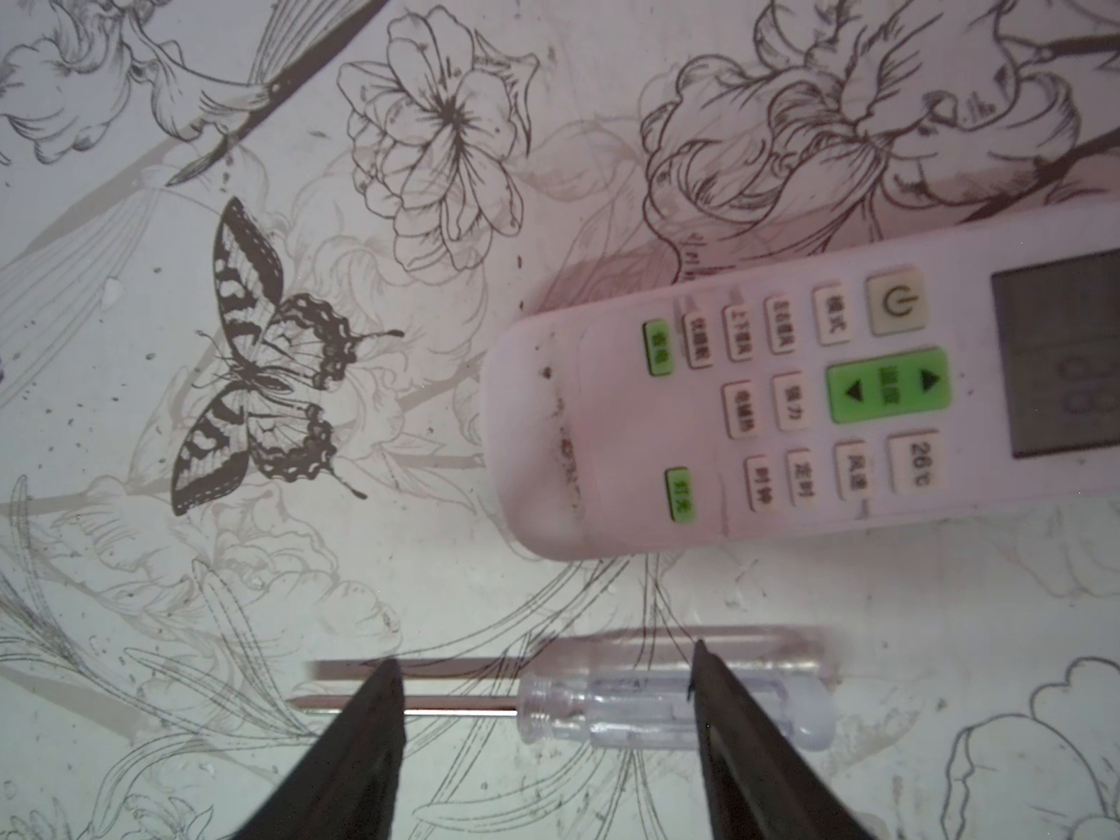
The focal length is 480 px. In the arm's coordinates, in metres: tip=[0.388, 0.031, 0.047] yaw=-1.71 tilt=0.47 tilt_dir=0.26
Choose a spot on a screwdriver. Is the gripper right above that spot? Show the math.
Screwdriver: at (612, 709)
Going straight down, the gripper lands at: (568, 605)
Error right in the image ~ 0.012 m
Error up in the image ~ -0.027 m
Image right, in the arm's axes = (cos(yaw), sin(yaw)) = (cos(-1.71), sin(-1.71)) = (-0.139, -0.990)
Image up, in the arm's axes = (-sin(yaw), cos(yaw)) = (0.990, -0.139)
Move = error right * image right + error up * image up = 0.012 * (-0.139, -0.990) + (-0.027) * (0.990, -0.139) = (-0.028, -0.008) m
New position = tip + move = (0.388, 0.031) + (-0.028, -0.008) = (0.360, 0.023) m
Length of the move = sqrt((-0.028)**2 + (-0.008)**2) = 0.029 m
Lined up (within 0.02 m)? 0.029 >= 0.02, so no
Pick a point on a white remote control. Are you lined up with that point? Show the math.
White remote control: at (1004, 361)
Going straight down, the gripper lands at: (568, 605)
Error right in the image ~ 0.089 m
Error up in the image ~ 0.060 m
Image right, in the arm's axes = (cos(yaw), sin(yaw)) = (cos(-1.71), sin(-1.71)) = (-0.139, -0.990)
Image up, in the arm's axes = (-sin(yaw), cos(yaw)) = (0.990, -0.139)
Move = error right * image right + error up * image up = 0.089 * (-0.139, -0.990) + 0.060 * (0.990, -0.139) = (0.047, -0.096) m
New position = tip + move = (0.388, 0.031) + (0.047, -0.096) = (0.435, -0.065) m
Length of the move = sqrt(0.047**2 + (-0.096)**2) = 0.107 m
Lined up (within 0.02 m)? 0.107 >= 0.02, so no
